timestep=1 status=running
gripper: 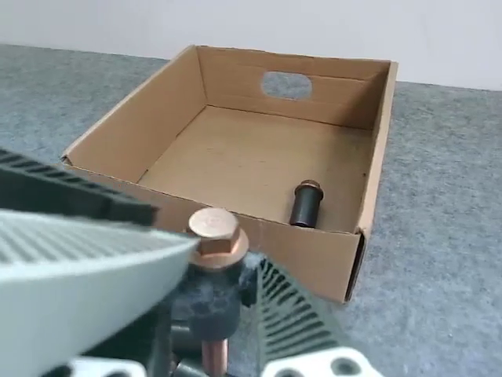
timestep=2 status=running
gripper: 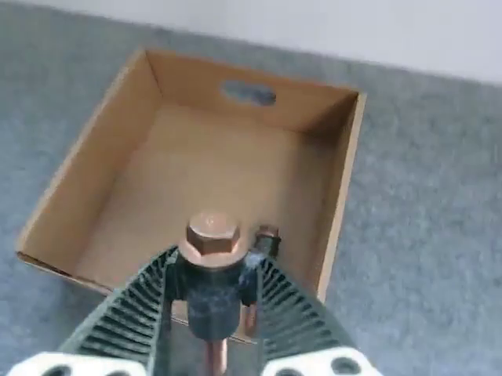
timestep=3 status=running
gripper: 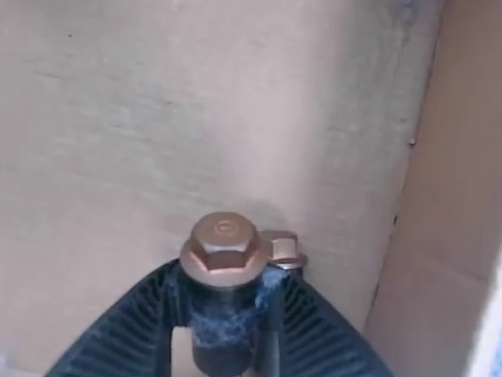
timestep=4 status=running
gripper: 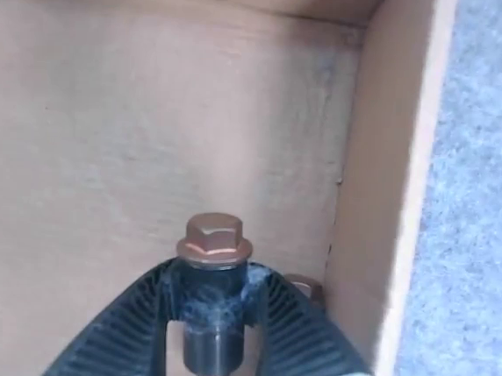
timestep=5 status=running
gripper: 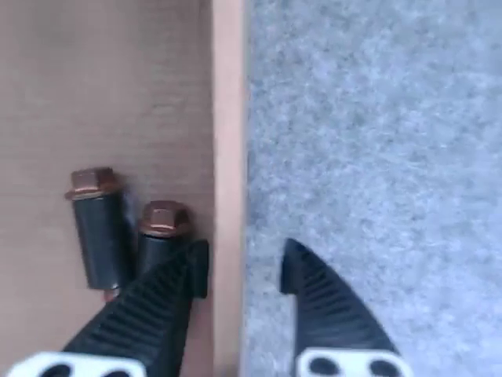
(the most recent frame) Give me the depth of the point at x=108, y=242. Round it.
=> The distance between the lens and the point at x=108, y=242 is 13 centimeters.
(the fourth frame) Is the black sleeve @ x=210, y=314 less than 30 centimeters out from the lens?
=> Yes
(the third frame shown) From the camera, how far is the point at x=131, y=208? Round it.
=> The point at x=131, y=208 sits 16 centimeters from the camera.
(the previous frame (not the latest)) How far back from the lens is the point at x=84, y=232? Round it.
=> The estimated depth of the point at x=84, y=232 from the camera is 17 centimeters.
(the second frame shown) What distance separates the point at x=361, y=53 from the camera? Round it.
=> The point at x=361, y=53 is at a depth of 37 centimeters.
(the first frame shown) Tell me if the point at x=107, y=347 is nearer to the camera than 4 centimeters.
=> No
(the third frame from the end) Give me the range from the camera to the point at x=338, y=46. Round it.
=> The point at x=338, y=46 appears at a camera distance of 16 centimeters.
